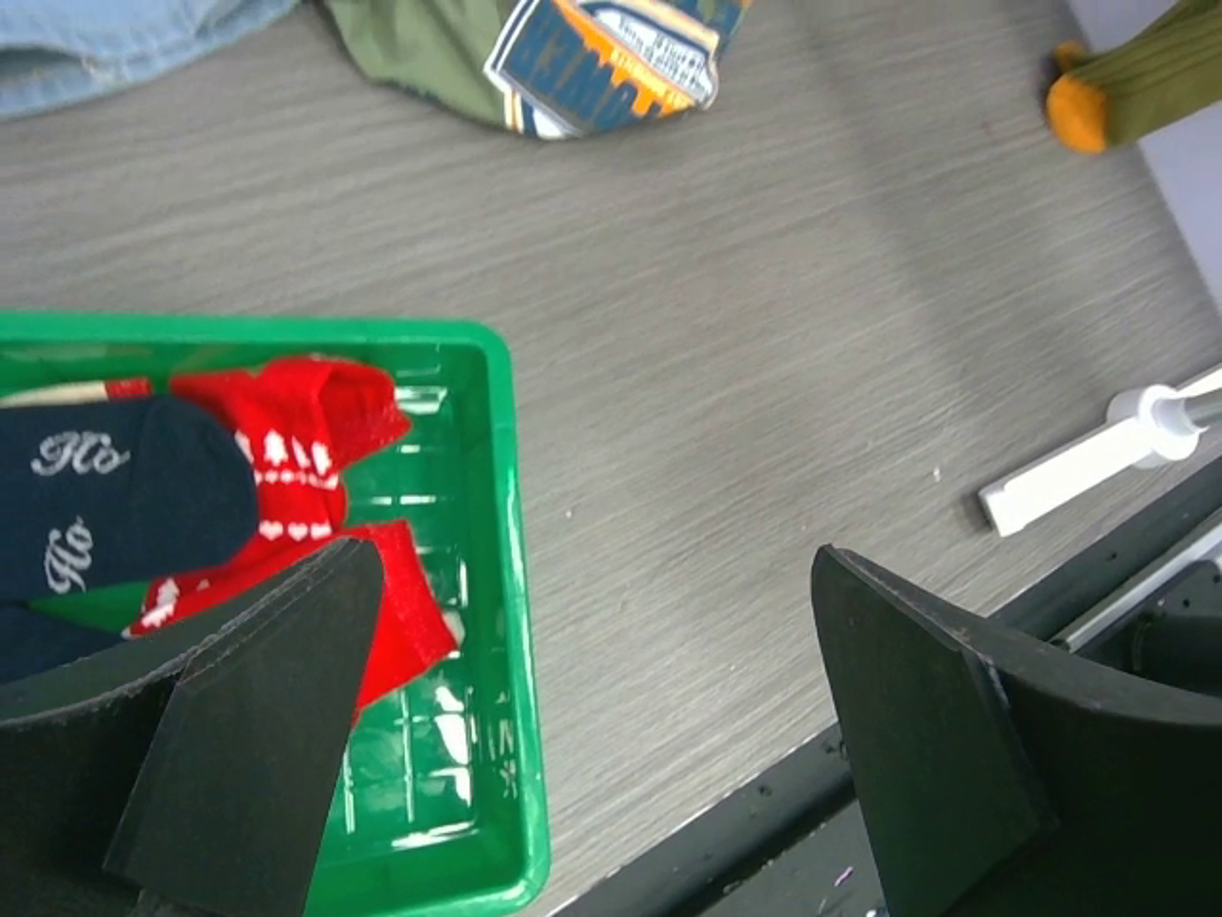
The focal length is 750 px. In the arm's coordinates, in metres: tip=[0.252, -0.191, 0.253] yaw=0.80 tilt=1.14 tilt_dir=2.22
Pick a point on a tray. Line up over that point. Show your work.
Tray: at (506, 574)
Going straight down, the gripper lands at: (444, 607)
Offset right in the picture ~ 0.019 m
Offset up in the picture ~ 0.012 m
Picture right, in the arm's axes = (cos(yaw), sin(yaw)) = (cos(0.80), sin(0.80)) = (0.697, 0.717)
Picture up, in the arm's axes = (-sin(yaw), cos(yaw)) = (-0.717, 0.697)
Move = offset right * picture right + offset up * picture up = 0.019 * (0.697, 0.717) + 0.012 * (-0.717, 0.697) = (0.005, 0.022) m
New position = tip + move = (0.252, -0.191) + (0.005, 0.022) = (0.257, -0.169) m
Length of the move = sqrt(0.005**2 + 0.022**2) = 0.023 m
Lined up before moving (within 0.02 m)? 0.023 >= 0.02, so no
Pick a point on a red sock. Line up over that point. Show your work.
Red sock: at (306, 440)
Going straight down, the gripper lands at: (444, 607)
Offset right in the picture ~ -0.067 m
Offset up in the picture ~ 0.066 m
Picture right, in the arm's axes = (cos(yaw), sin(yaw)) = (cos(0.80), sin(0.80)) = (0.697, 0.717)
Picture up, in the arm's axes = (-sin(yaw), cos(yaw)) = (-0.717, 0.697)
Move = offset right * picture right + offset up * picture up = -0.067 * (0.697, 0.717) + 0.066 * (-0.717, 0.697) = (-0.094, -0.002) m
New position = tip + move = (0.252, -0.191) + (-0.094, -0.002) = (0.158, -0.193) m
Length of the move = sqrt((-0.094)**2 + (-0.002)**2) = 0.094 m
Lined up before moving (within 0.02 m)? 0.094 >= 0.02, so no
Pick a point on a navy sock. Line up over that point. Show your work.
Navy sock: at (115, 507)
Going straight down, the gripper lands at: (444, 607)
Offset right in the picture ~ -0.138 m
Offset up in the picture ~ 0.037 m
Picture right, in the arm's axes = (cos(yaw), sin(yaw)) = (cos(0.80), sin(0.80)) = (0.697, 0.717)
Picture up, in the arm's axes = (-sin(yaw), cos(yaw)) = (-0.717, 0.697)
Move = offset right * picture right + offset up * picture up = -0.138 * (0.697, 0.717) + 0.037 * (-0.717, 0.697) = (-0.123, -0.073) m
New position = tip + move = (0.252, -0.191) + (-0.123, -0.073) = (0.129, -0.264) m
Length of the move = sqrt((-0.123)**2 + (-0.073)**2) = 0.143 m
Lined up before moving (within 0.02 m)? 0.143 >= 0.02, so no
